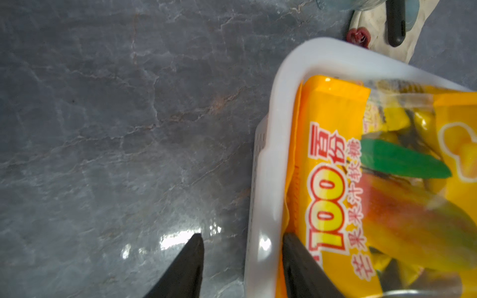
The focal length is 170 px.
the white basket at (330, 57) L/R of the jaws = right
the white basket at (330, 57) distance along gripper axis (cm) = 4.7
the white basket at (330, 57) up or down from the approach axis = up
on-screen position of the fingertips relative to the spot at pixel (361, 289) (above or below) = above
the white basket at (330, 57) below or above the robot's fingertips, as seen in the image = above
